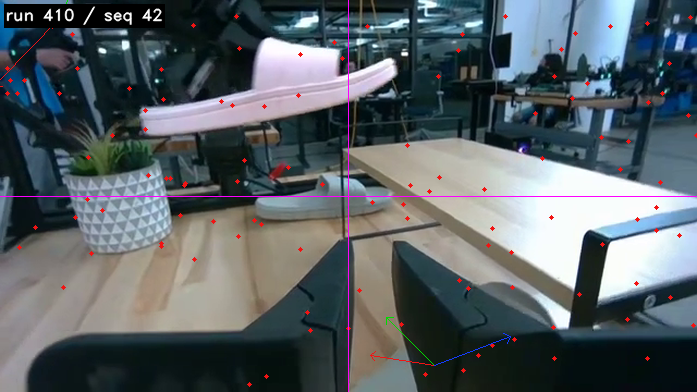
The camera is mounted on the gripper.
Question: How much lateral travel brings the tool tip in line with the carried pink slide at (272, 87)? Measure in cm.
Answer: left: 8 centimetres

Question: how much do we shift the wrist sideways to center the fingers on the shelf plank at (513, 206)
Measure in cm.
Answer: right: 12 centimetres

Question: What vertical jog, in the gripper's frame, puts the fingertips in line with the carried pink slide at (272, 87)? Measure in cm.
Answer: up: 3 centimetres

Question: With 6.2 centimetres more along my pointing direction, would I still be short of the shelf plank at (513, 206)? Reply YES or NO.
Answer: YES

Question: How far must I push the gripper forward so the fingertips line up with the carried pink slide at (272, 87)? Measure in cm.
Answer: 23 centimetres

